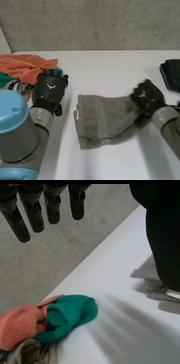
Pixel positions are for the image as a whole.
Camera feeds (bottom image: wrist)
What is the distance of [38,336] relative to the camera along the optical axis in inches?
11.65

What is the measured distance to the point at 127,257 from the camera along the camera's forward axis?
0.435 m

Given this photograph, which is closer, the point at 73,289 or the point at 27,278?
the point at 73,289

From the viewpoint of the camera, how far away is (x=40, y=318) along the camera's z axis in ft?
1.003

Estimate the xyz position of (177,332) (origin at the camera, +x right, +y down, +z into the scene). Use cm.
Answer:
(11.5, 7.7, 19.7)

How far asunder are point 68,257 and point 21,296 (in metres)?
0.288

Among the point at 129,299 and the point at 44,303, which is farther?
the point at 44,303

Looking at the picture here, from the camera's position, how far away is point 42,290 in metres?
0.697

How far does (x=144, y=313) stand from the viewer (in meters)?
0.253

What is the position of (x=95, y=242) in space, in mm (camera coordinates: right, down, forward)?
(29, -162, 756)

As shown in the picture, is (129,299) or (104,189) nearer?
(129,299)

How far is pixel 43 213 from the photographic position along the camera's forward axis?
0.643 m

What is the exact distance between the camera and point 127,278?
1.163 feet

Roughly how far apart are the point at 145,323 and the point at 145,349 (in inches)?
1.71

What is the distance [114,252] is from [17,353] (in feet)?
1.379

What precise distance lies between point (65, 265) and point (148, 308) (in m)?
0.522

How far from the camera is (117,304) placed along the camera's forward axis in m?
0.312

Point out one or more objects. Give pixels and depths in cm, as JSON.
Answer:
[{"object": "green cloth", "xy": [68, 316], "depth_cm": 32.8}, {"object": "orange cloth", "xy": [10, 328], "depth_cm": 23.4}]
